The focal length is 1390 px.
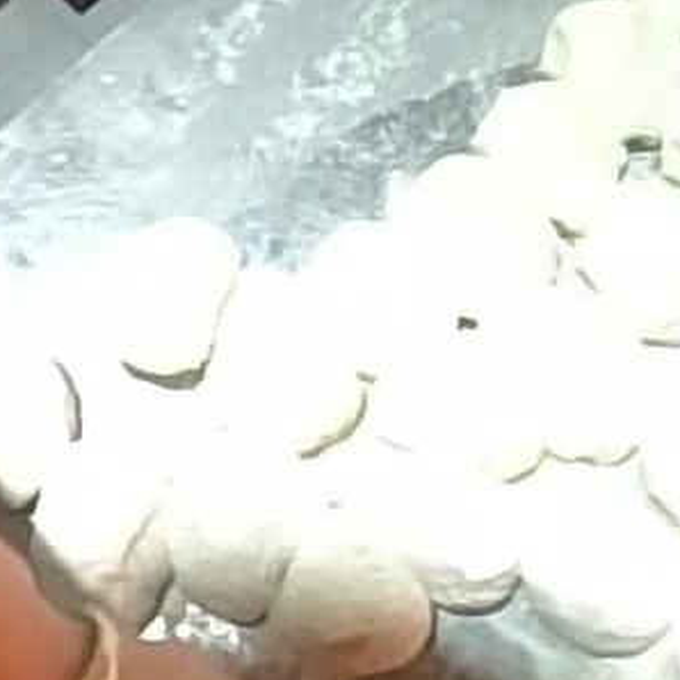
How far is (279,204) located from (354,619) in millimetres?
155

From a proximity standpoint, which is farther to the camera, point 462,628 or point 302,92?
point 302,92

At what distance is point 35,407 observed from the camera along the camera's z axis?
461 mm

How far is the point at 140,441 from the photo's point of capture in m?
0.46

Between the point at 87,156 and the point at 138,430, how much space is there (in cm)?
11.0

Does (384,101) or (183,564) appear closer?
(183,564)

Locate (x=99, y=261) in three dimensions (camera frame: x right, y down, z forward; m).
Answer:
(-0.083, -0.027, 0.485)

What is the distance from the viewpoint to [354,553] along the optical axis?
1.405ft

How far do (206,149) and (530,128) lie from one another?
4.62 inches

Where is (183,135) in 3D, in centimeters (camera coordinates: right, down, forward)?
(-5.7, -7.5, 50.9)

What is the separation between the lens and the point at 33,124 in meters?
0.51

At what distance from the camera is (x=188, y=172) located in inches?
19.82

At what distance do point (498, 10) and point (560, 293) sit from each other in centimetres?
11.7

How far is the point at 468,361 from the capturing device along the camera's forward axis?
0.47 m

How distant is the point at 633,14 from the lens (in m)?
0.49

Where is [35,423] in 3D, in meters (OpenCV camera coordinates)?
(-0.099, 0.027, 0.458)

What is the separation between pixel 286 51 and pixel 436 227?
0.09m

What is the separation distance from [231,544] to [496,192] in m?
0.15

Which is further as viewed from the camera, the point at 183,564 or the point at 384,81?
the point at 384,81

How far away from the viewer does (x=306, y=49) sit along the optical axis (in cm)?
51.4

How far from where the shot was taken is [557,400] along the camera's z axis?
1.546 ft
